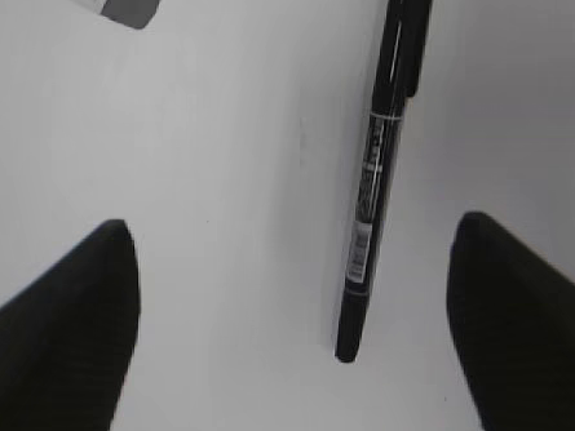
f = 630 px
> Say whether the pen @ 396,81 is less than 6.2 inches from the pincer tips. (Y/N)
Y
